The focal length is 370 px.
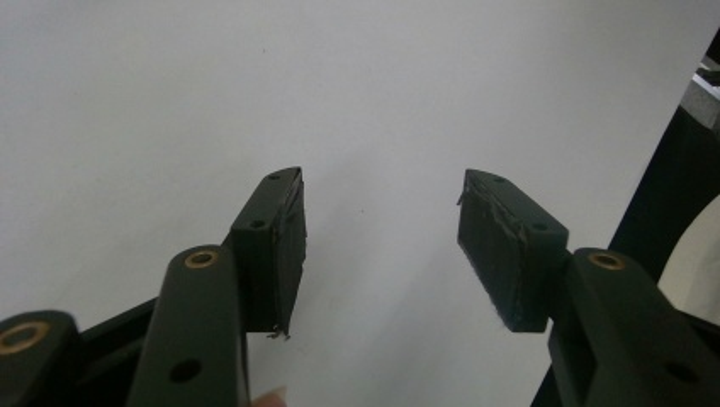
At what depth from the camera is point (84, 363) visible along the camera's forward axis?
0.062 metres

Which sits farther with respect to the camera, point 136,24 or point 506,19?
point 506,19

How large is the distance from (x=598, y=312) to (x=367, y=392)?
0.093 meters

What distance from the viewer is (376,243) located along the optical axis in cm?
15.0

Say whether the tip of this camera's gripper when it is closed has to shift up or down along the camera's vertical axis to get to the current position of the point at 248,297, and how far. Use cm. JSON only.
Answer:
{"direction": "down", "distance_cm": 2.5}

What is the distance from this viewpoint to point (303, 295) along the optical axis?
0.446 ft

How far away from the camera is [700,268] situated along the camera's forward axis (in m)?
0.194

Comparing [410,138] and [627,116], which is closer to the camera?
[410,138]

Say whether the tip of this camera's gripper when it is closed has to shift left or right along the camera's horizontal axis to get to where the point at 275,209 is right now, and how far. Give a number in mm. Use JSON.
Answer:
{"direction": "left", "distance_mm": 24}

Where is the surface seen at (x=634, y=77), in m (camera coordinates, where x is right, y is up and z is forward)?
(0.169, 0.078, 0.226)

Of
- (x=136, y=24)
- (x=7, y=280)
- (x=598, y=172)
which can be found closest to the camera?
(x=7, y=280)

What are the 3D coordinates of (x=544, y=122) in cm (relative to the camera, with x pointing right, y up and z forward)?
(9.8, 4.3, 19.5)

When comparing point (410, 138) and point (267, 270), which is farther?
point (410, 138)

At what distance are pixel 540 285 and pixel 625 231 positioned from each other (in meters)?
0.143

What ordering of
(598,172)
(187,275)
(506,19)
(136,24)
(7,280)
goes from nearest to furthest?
(187,275), (7,280), (136,24), (598,172), (506,19)

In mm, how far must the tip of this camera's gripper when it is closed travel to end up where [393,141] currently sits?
65

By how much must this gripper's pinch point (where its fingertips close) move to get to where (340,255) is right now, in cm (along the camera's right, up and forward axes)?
(-1.2, -2.5, 3.7)

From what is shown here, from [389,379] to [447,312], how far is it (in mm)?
34

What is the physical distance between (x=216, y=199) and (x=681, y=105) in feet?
0.928

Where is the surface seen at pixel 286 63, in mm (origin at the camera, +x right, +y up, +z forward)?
(-34, 64, 167)

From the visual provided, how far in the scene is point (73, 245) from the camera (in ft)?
0.404

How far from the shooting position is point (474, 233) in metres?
0.105

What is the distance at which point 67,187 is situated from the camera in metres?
0.128

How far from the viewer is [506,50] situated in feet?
0.673

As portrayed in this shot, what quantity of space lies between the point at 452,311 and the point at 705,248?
16.2cm

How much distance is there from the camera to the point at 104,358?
0.212ft

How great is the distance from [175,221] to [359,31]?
0.124m
